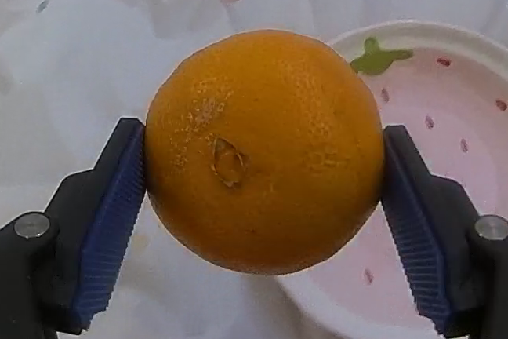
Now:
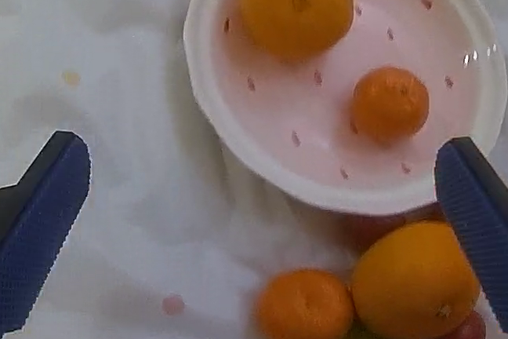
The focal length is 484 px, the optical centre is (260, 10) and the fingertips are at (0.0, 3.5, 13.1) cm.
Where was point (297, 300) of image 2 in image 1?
out of view
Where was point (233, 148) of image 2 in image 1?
[297, 295]
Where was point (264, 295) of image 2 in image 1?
out of view
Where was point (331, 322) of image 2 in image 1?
out of view
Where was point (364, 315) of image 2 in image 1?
out of view
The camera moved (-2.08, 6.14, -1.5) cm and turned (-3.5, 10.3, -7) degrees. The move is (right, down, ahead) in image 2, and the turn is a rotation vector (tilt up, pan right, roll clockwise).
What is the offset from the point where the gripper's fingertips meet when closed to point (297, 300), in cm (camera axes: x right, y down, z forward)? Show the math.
Same point in image 1: out of view, so can't triangulate
Depth ≈ 18.9 cm
Right of the camera ≈ 1.7 cm
Down from the camera ≈ 13.0 cm
From the fingertips = (right, down, depth) - fingertips = (1.7, 13.0, 18.9) - (0.0, 3.5, 13.1) = (1.7, 9.5, 5.8) cm
Between the fingers? no
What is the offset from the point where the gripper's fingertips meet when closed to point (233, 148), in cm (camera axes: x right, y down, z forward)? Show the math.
Same point in image 1: (297, 295)
Lens distortion: too large to triangulate
Depth ≈ 22.3 cm
Right of the camera ≈ -1.3 cm
Down from the camera ≈ 6.6 cm
From the fingertips = (right, down, depth) - fingertips = (-1.3, 6.6, 22.3) - (0.0, 3.5, 13.1) = (-1.3, 3.1, 9.2) cm
Between the fingers? no
